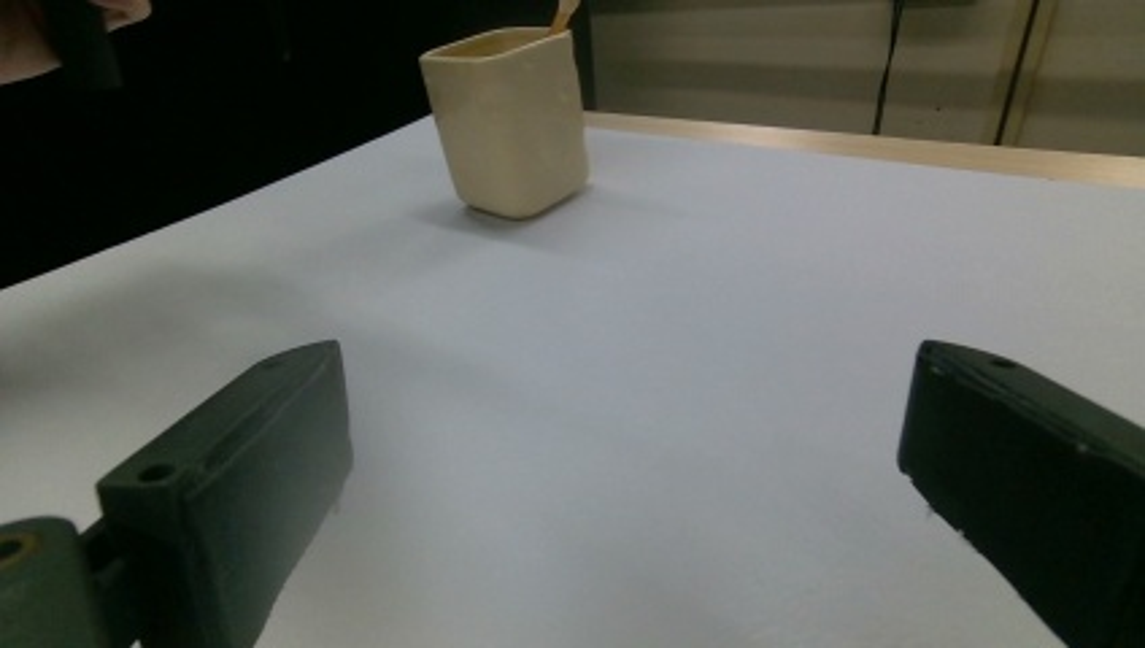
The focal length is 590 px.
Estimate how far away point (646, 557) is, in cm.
19.0
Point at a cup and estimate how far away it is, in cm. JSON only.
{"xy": [503, 85], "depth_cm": 35.3}
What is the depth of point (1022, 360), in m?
0.233
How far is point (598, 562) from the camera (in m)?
0.191
